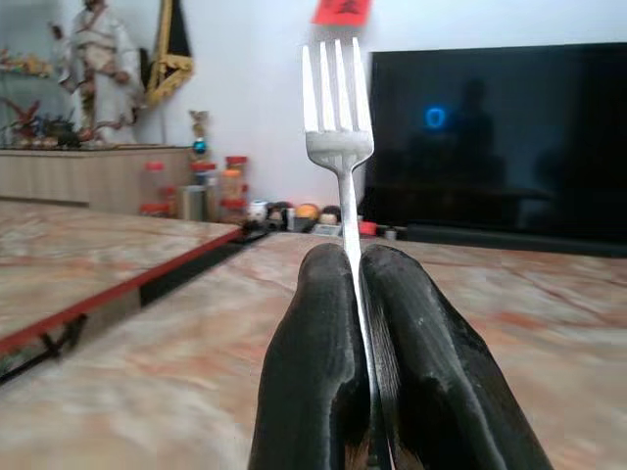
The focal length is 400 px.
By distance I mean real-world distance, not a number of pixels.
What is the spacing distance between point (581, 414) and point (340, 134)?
0.356m

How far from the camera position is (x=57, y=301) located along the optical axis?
1.838 ft

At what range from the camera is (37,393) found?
358 mm

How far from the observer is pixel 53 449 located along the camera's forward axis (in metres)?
0.291

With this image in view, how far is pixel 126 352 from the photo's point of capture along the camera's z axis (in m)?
0.425

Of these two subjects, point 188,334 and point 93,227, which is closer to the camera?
point 188,334

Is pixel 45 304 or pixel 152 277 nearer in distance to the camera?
pixel 45 304

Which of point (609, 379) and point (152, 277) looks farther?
point (152, 277)

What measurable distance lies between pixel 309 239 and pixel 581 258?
0.588m

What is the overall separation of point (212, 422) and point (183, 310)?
23.3 cm

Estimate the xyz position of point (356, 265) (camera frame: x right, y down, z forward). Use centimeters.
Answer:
(1.1, 1.0, 10.1)

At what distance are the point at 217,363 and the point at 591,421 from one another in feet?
1.117

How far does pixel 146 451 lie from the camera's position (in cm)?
28.9

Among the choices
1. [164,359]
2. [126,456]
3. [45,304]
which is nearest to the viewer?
[126,456]

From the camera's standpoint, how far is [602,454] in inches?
11.43

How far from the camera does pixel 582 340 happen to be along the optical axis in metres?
0.459

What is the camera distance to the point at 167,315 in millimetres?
515

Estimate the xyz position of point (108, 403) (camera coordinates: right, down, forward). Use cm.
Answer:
(-18.1, 15.6, 34.2)

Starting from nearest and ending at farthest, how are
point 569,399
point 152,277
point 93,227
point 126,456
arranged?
point 126,456 < point 569,399 < point 152,277 < point 93,227

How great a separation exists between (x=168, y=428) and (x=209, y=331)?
0.540 ft

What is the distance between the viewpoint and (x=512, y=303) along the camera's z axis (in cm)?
56.0

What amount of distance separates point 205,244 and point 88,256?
0.230 m

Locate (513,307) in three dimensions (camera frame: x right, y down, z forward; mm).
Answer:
(279, 114, 545)
